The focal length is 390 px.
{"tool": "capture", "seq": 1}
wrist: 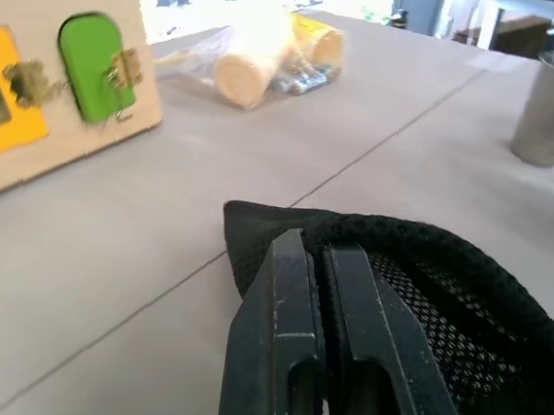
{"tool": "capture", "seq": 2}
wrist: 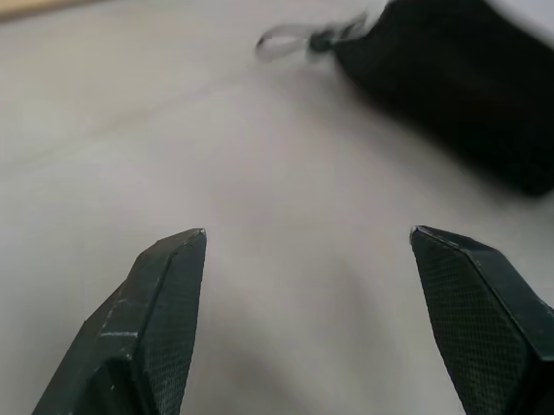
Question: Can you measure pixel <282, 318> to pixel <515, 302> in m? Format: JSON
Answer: {"answer_m": 0.058}

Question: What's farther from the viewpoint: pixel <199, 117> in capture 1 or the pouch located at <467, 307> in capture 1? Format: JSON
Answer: {"answer": "pixel <199, 117> in capture 1"}

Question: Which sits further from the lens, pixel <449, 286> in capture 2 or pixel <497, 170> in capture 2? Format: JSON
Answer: {"answer": "pixel <497, 170> in capture 2"}

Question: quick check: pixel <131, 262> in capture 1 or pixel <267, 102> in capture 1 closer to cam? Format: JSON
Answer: {"answer": "pixel <131, 262> in capture 1"}

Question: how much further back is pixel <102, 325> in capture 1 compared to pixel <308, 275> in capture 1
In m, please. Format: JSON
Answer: {"answer_m": 0.116}

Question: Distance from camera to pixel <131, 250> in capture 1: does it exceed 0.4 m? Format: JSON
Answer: {"answer": false}

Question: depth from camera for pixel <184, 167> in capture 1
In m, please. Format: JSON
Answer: {"answer_m": 0.295}

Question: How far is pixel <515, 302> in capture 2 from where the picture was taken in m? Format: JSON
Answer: {"answer_m": 0.064}

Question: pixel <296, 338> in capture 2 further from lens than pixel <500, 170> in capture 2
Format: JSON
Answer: {"answer": false}

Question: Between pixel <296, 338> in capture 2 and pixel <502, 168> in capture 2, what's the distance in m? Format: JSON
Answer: {"answer_m": 0.139}

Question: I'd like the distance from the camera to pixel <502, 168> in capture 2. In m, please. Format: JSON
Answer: {"answer_m": 0.179}

